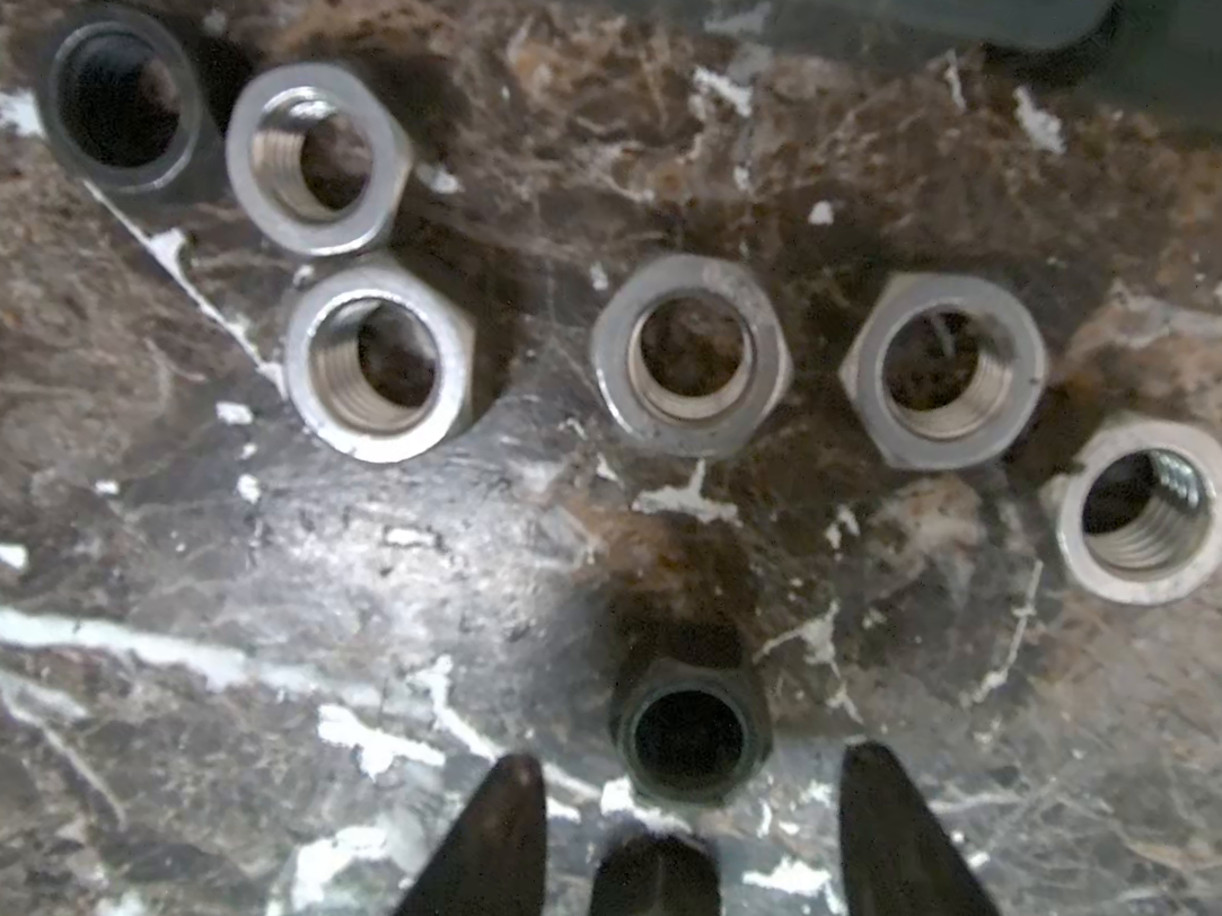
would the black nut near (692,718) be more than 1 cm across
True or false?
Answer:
True
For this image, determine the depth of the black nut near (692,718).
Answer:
4 in
